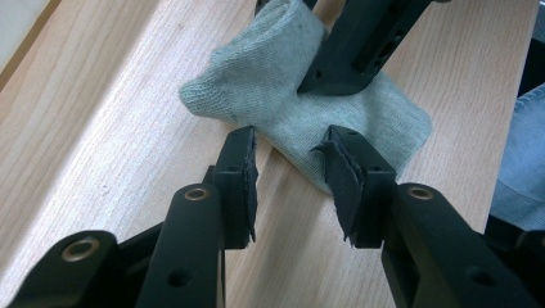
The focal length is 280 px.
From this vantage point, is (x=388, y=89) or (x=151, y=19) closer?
(x=388, y=89)

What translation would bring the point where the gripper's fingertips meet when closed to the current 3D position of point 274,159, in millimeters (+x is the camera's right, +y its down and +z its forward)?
(-9, -4, 7)

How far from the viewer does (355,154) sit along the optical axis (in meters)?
0.080

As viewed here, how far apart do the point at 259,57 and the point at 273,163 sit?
0.148ft

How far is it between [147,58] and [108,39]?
0.070ft

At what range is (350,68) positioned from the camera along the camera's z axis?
0.102 metres

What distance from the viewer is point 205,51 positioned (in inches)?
5.09

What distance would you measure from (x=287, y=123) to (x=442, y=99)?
79 mm

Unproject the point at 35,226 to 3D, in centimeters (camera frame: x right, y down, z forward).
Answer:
(-9.5, 3.0, 11.1)

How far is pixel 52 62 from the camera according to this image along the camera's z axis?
0.415ft

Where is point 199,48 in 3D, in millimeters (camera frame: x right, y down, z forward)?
(-33, -49, 130)

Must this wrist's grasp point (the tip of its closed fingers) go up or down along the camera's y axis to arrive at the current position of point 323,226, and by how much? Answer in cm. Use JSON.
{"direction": "down", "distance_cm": 2.3}

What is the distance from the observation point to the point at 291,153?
0.333 ft

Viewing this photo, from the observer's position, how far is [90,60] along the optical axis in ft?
0.417

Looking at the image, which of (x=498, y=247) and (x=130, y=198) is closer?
(x=498, y=247)

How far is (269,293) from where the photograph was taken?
0.356 feet

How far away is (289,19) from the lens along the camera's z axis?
3.57 inches

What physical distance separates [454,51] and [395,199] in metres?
0.103

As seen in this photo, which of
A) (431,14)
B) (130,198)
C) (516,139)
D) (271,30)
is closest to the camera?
(271,30)

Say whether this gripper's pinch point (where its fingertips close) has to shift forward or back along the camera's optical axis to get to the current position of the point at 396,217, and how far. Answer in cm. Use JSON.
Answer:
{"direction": "back", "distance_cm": 4.4}

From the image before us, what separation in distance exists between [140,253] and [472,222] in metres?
0.126

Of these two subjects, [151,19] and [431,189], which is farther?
[151,19]

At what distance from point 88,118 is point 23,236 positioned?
0.175ft

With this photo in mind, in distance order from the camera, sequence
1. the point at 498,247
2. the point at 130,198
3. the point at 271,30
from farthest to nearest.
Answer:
the point at 130,198 > the point at 271,30 > the point at 498,247

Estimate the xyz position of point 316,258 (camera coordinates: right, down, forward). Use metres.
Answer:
(0.018, 0.042, 0.112)

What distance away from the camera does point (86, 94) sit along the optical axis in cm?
12.4

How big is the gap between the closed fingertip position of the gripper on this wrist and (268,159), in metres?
0.015
